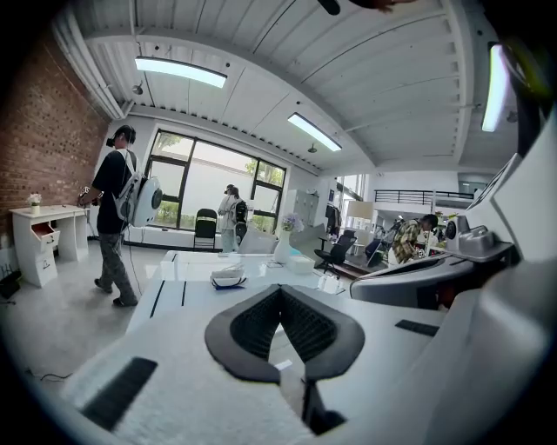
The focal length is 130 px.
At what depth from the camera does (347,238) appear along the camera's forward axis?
273.4 centimetres

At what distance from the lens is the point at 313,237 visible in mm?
3606

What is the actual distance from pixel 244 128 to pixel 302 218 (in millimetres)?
2708

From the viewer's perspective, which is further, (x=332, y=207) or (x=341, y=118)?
(x=332, y=207)

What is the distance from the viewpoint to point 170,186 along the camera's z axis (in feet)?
7.827

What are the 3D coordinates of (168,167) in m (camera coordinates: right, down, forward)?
(-2.451, -1.156, 2.302)

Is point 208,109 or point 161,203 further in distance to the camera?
point 161,203

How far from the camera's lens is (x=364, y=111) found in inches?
58.87

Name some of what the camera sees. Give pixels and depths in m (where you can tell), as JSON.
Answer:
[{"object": "trash", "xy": [228, 276], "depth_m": 0.433}, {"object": "person", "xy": [114, 217]}, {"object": "counter", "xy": [170, 299], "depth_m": 0.282}]

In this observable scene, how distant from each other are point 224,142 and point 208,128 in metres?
0.529

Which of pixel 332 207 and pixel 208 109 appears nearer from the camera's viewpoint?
pixel 208 109

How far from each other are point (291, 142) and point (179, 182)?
2787mm

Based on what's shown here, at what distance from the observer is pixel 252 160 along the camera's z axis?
339.6 cm

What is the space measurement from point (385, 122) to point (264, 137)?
2563mm

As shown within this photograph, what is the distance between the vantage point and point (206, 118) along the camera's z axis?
2231 mm

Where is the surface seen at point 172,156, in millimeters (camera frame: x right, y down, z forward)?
(-2384, -1405, 2319)

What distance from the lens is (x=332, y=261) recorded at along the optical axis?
2589 millimetres

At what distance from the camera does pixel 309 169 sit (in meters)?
4.017
